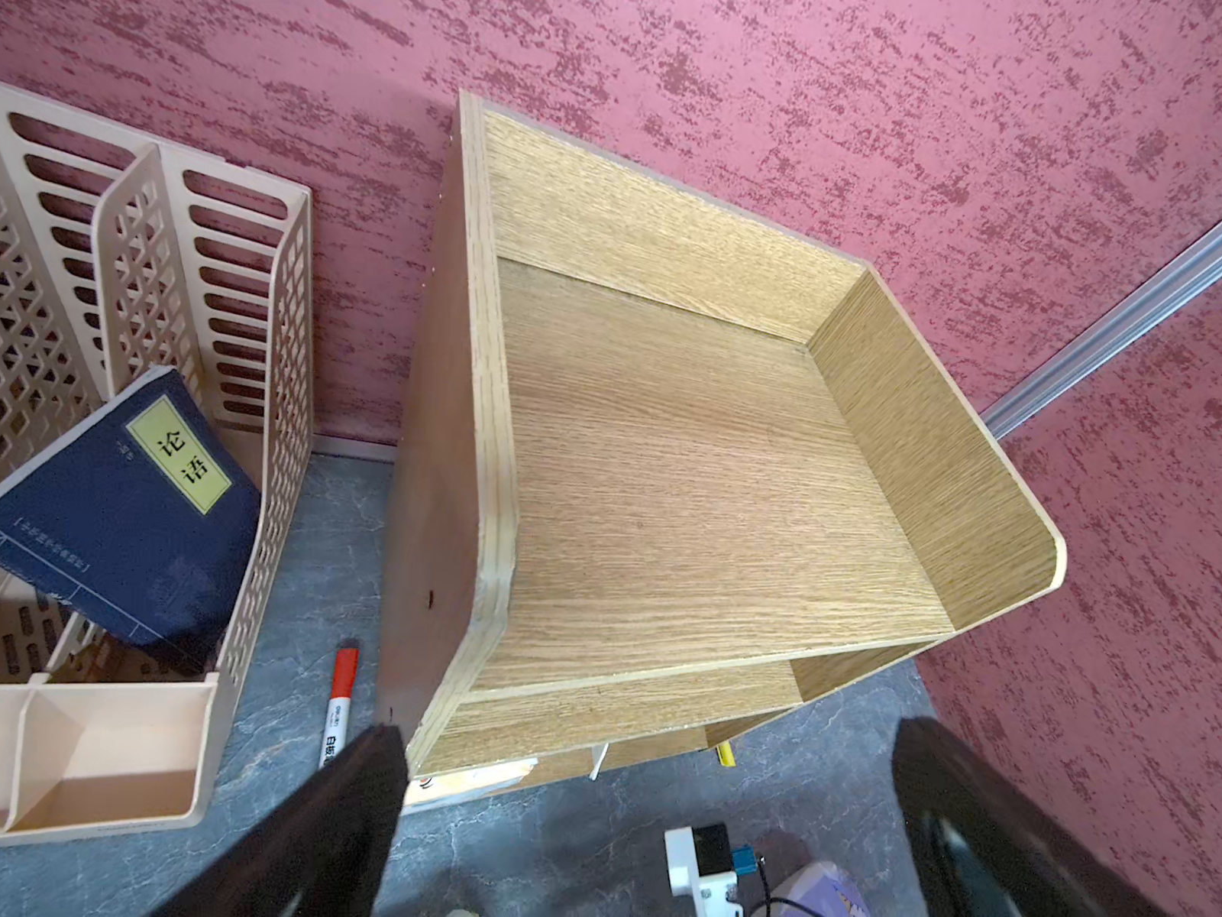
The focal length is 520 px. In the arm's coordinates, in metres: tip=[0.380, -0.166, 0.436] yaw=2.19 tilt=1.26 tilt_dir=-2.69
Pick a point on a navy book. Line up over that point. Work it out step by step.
Navy book: at (124, 520)
Where the gripper would land: (503, 837)
Gap right in the image ≈ -0.232 m
Gap up in the image ≈ 0.172 m
Image right, in the arm's axes = (cos(yaw), sin(yaw)) = (cos(2.19), sin(2.19)) = (-0.580, 0.814)
Image up, in the arm's axes = (-sin(yaw), cos(yaw)) = (-0.814, -0.580)
Move = gap right × image right + gap up × image up = -0.232 × (-0.580, 0.814) + 0.172 × (-0.814, -0.580) = (-0.005, -0.289) m
New position = tip + move = (0.380, -0.166) + (-0.005, -0.289) = (0.375, -0.455) m
Distance to move = √((-0.005)² + (-0.289)²) = 0.289 m
Lined up before the move (within 0.02 m)? 0.289 ≥ 0.02, so no
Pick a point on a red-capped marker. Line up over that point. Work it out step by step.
Red-capped marker: at (347, 657)
Where the gripper would land: (503, 837)
Gap right in the image ≈ -0.084 m
Gap up in the image ≈ 0.152 m
Image right, in the arm's axes = (cos(yaw), sin(yaw)) = (cos(2.19), sin(2.19)) = (-0.580, 0.814)
Image up, in the arm's axes = (-sin(yaw), cos(yaw)) = (-0.814, -0.580)
Move = gap right × image right + gap up × image up = -0.084 × (-0.580, 0.814) + 0.152 × (-0.814, -0.580) = (-0.075, -0.157) m
New position = tip + move = (0.380, -0.166) + (-0.075, -0.157) = (0.305, -0.323) m
Distance to move = √((-0.075)² + (-0.157)²) = 0.174 m
Lined up before the move (within 0.02 m)? 0.174 ≥ 0.02, so no
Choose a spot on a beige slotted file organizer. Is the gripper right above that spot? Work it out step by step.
Beige slotted file organizer: at (114, 253)
Where the gripper would land: (503, 837)
Gap right in the image ≈ -0.262 m
Gap up in the image ≈ 0.257 m
Image right, in the arm's axes = (cos(yaw), sin(yaw)) = (cos(2.19), sin(2.19)) = (-0.580, 0.814)
Image up, in the arm's axes = (-sin(yaw), cos(yaw)) = (-0.814, -0.580)
Move = gap right × image right + gap up × image up = -0.262 × (-0.580, 0.814) + 0.257 × (-0.814, -0.580) = (-0.057, -0.362) m
New position = tip + move = (0.380, -0.166) + (-0.057, -0.362) = (0.323, -0.528) m
Distance to move = √((-0.057)² + (-0.362)²) = 0.366 m
Lined up (within 0.02 m)? 0.366 ≥ 0.02, so no
